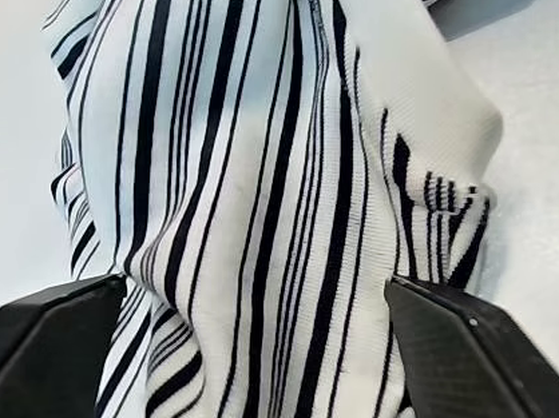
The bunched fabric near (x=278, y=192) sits 12.2 cm from the camera.
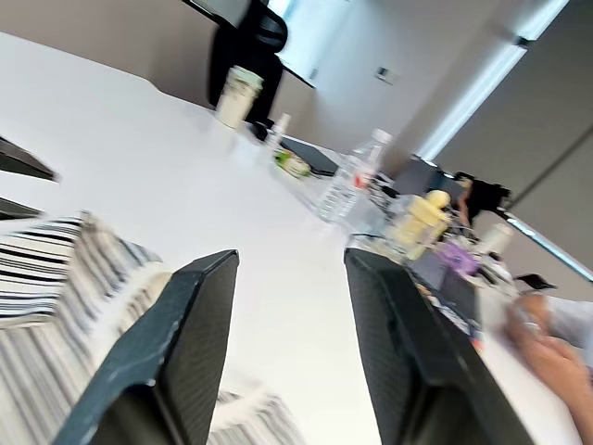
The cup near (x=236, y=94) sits 77.0 cm from the camera.
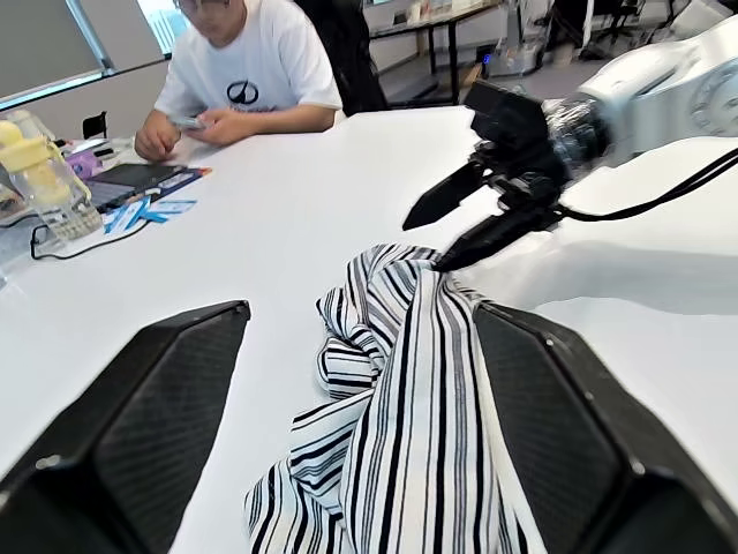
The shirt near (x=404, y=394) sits 21.5 cm from the camera.
